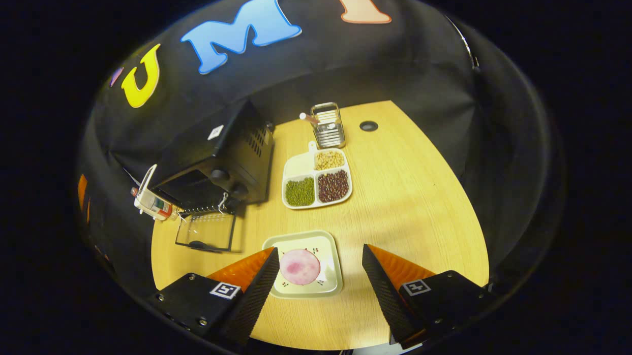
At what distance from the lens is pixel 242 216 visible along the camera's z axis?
1.241 ft

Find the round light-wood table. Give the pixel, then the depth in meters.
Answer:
(408,198), 0.283 meters

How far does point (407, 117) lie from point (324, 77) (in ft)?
0.959

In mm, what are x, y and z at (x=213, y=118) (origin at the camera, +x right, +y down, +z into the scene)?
(-287, -189, 359)

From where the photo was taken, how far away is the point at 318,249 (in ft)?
0.904

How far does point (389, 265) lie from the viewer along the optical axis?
3.64 inches

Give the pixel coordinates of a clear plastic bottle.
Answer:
(153,207)

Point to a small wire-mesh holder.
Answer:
(328, 126)

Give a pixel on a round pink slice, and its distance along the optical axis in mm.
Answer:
[299,266], 257 mm

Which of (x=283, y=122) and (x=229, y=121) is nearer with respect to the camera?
(x=229, y=121)

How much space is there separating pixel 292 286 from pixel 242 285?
0.229 m

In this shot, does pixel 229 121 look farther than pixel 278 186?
No

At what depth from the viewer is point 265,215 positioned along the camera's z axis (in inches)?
14.15

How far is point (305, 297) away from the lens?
21.8 cm

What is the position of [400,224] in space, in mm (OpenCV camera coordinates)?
(156, 97, 258)

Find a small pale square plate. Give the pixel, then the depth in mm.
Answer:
(329,287), 222 mm

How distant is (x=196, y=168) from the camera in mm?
247

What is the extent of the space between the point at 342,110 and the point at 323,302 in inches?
24.42

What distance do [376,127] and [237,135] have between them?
0.369 metres

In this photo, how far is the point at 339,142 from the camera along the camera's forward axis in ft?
1.289

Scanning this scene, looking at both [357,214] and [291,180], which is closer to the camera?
[357,214]

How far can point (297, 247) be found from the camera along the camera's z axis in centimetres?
29.0

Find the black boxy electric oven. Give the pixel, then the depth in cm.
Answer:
(215,157), 23.4 cm
